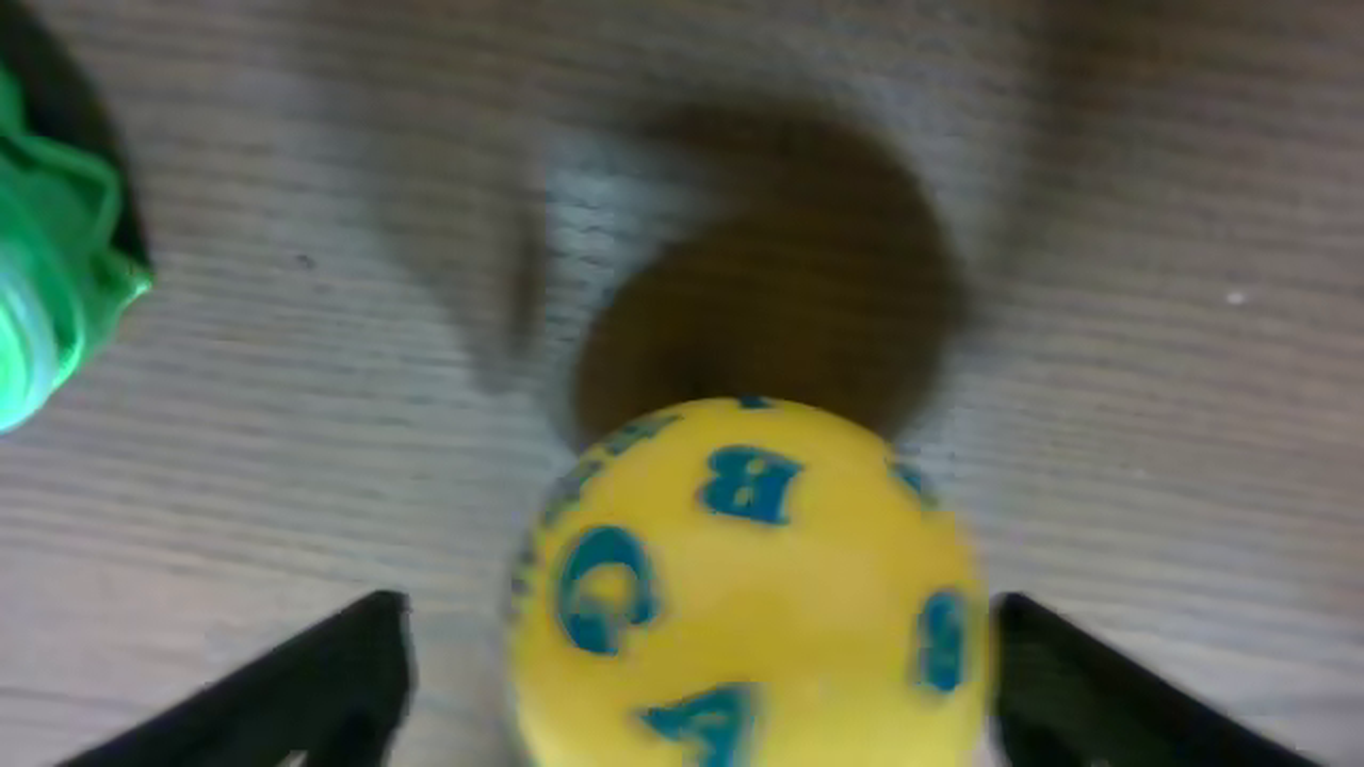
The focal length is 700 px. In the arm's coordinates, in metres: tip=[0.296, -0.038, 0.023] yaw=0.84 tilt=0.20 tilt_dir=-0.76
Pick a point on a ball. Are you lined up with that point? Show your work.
Ball: at (744, 576)
Going straight down, the gripper lands at: (684, 447)
Error right in the picture ≈ 0.006 m
Error up in the picture ≈ 0.026 m (measured parallel to the ground, though from here the point appears below the landing spot)
Picture right, in the arm's axes = (cos(yaw), sin(yaw)) = (cos(0.84), sin(0.84)) = (0.667, 0.745)
Picture up, in the arm's axes = (-sin(yaw), cos(yaw)) = (-0.745, 0.667)
Move = error right · picture right + error up · picture up = 0.006 · (0.667, 0.745) + 0.026 · (-0.745, 0.667) = (-0.015, 0.022) m
New position = tip + move = (0.296, -0.038) + (-0.015, 0.022) = (0.281, -0.016) m
Distance to move = √((-0.015)² + 0.022²) = 0.027 m
Lined up (within 0.02 m)? 0.027 ≥ 0.02, so no
